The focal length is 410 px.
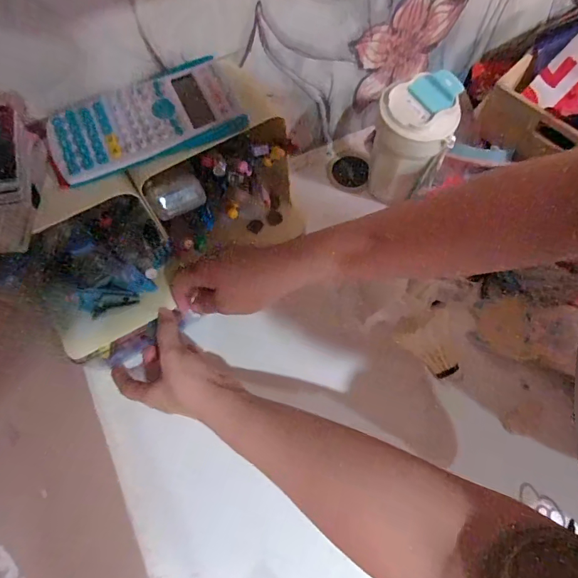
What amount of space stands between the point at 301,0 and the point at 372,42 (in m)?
0.113

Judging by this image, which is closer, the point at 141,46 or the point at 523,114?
the point at 141,46

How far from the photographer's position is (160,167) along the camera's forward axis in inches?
13.59

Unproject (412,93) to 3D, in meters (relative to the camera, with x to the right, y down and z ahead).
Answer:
(0.136, -0.215, 0.439)

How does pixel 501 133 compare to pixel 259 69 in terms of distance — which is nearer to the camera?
pixel 259 69

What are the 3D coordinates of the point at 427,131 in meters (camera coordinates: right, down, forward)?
(0.148, -0.168, 0.425)

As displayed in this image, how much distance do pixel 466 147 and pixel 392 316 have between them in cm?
24.3

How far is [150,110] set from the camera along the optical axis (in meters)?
0.349

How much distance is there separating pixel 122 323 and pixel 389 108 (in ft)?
1.198

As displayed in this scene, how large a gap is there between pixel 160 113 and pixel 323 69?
0.222 m

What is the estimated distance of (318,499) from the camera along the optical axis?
307 millimetres

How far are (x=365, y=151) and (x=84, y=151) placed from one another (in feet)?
1.315

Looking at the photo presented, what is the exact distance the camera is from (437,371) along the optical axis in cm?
45.9

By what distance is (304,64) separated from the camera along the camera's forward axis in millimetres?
456

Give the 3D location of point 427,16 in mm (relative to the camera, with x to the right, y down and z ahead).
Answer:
(165, -324, 475)

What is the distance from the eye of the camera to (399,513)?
0.282 meters

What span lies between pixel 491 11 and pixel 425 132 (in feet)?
0.833

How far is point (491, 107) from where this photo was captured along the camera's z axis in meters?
0.510

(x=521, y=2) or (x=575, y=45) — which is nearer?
(x=575, y=45)

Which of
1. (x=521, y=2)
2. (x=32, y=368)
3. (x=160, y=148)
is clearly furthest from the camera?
(x=521, y=2)

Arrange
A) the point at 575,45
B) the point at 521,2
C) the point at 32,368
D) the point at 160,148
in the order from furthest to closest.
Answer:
1. the point at 521,2
2. the point at 575,45
3. the point at 32,368
4. the point at 160,148

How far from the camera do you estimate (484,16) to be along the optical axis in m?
0.527

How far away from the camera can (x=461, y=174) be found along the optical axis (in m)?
0.512
